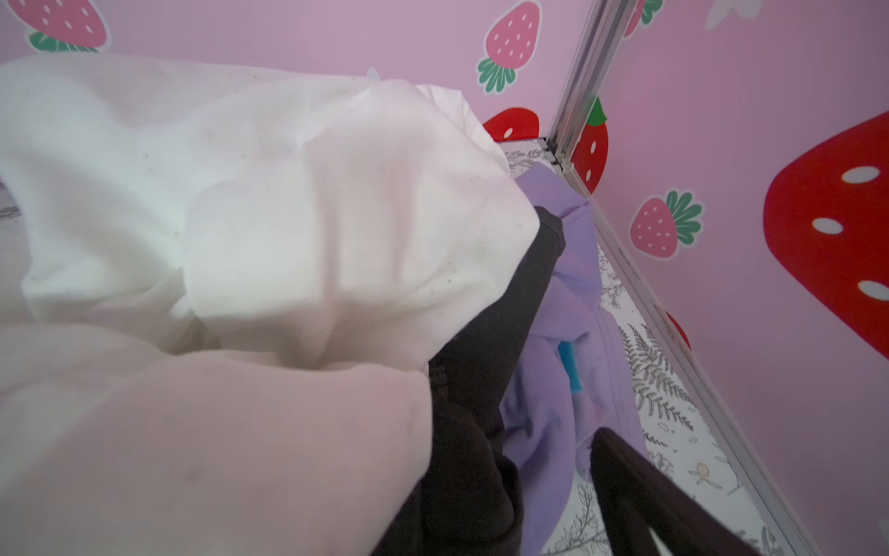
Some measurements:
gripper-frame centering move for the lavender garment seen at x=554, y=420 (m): 0.07 right, 0.08 down
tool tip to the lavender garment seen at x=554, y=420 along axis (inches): 3
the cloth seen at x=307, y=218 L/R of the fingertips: left
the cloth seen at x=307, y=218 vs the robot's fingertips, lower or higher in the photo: higher
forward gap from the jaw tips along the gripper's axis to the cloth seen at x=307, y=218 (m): 0.03
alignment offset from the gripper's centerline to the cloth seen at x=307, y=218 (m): 0.04 left, 0.06 up
